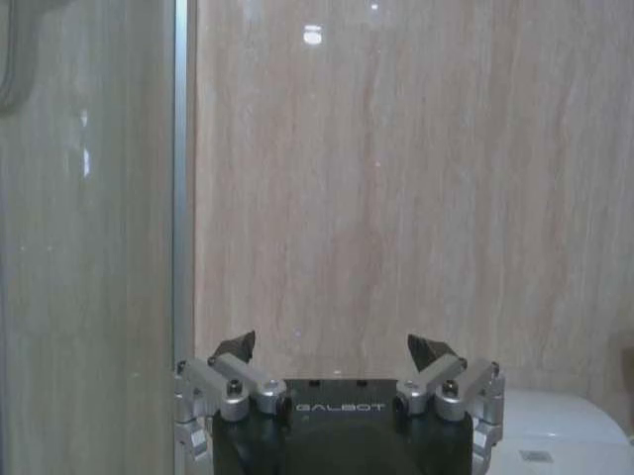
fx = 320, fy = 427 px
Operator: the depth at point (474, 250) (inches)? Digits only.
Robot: 28.4
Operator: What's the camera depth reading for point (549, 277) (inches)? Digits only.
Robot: 28.6
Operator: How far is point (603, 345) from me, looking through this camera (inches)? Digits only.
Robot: 28.7
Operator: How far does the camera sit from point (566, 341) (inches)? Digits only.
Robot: 28.7
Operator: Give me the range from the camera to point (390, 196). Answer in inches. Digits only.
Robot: 28.1
